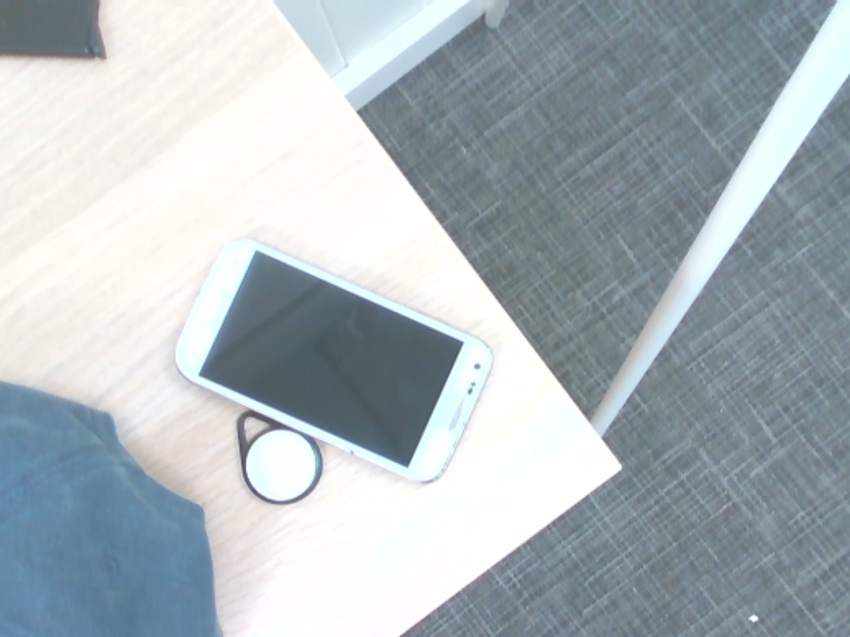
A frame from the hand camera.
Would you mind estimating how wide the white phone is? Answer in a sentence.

The width of the white phone is 6.7 cm.

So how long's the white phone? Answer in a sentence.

In real life, the white phone is about 12.7 cm long.

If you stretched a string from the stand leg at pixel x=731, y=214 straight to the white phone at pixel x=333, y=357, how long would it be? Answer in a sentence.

The white phone lies at a distance from the stand leg of about 33.2 cm.

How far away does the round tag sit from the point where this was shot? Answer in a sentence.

The round tag lies at roughly 43.3 cm from the camera.

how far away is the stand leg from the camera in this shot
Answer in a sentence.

Judging by eye, the stand leg is 65.1 cm from the camera.

